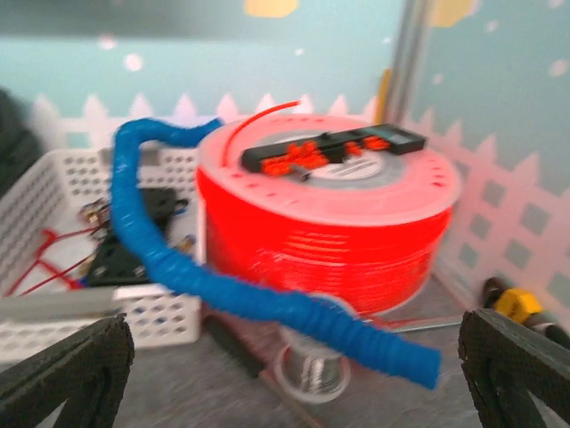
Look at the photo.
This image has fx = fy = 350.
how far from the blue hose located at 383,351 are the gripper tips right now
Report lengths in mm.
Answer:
149 mm
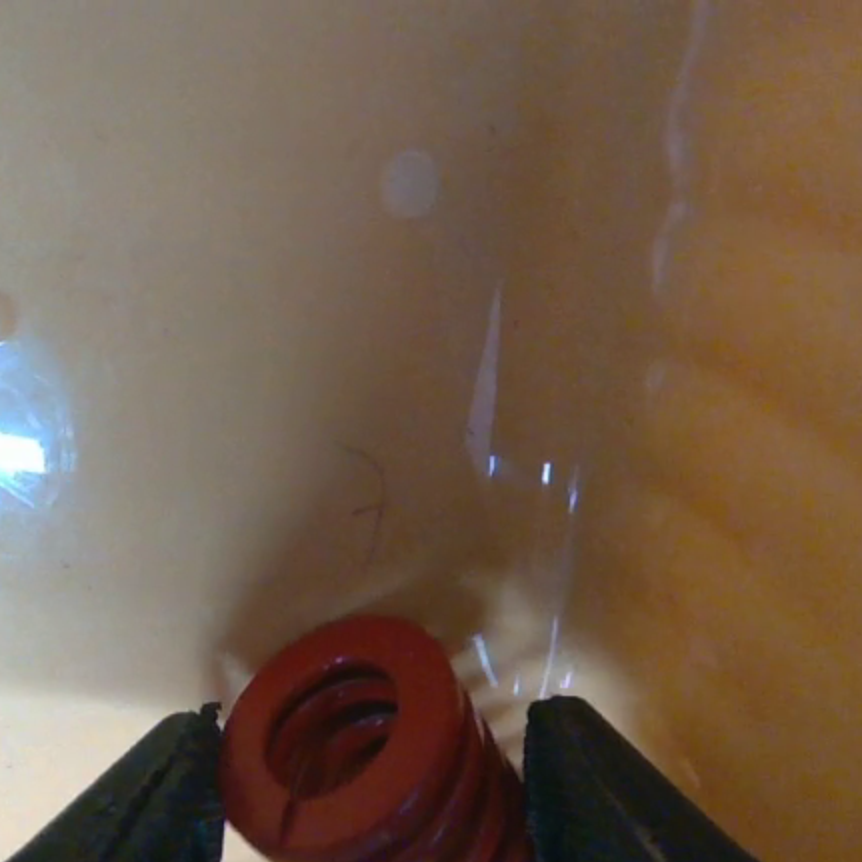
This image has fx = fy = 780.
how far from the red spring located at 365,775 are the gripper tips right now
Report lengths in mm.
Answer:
12 mm
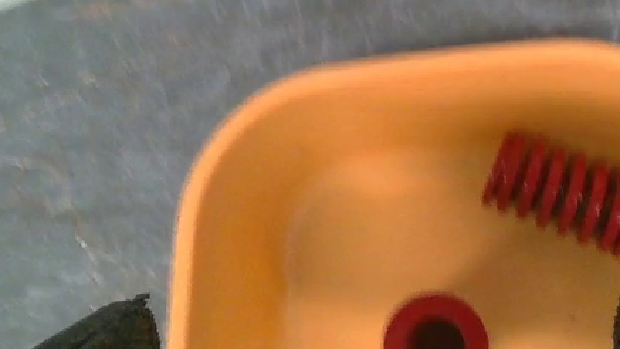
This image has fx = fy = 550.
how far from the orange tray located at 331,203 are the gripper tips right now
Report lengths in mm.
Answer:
121 mm
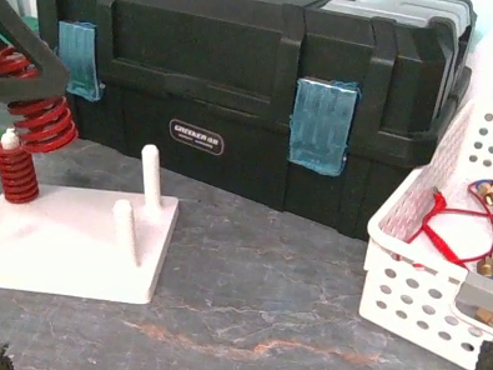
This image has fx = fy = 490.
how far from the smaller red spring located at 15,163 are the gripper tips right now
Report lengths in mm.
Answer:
355 mm
